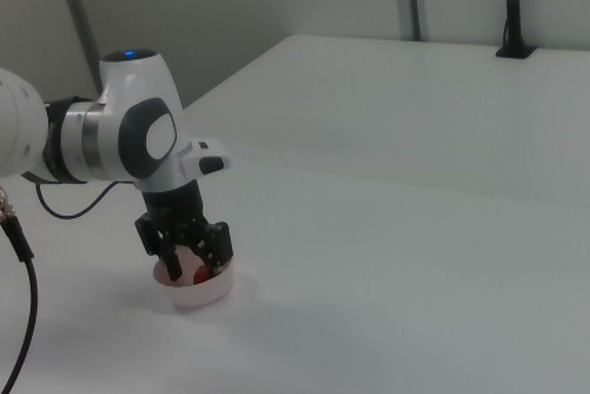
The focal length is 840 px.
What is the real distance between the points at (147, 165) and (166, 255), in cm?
24.6
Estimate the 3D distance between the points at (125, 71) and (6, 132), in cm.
29.8
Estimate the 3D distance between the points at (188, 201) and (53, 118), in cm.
21.5
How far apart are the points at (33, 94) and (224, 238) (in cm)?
42.5
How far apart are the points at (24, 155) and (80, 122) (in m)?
0.215
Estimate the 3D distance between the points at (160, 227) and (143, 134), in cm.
23.5
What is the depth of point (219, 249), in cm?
116.9
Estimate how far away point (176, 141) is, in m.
1.094
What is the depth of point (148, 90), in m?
1.030
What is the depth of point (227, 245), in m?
1.186
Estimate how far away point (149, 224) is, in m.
1.207
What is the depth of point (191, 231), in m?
1.171
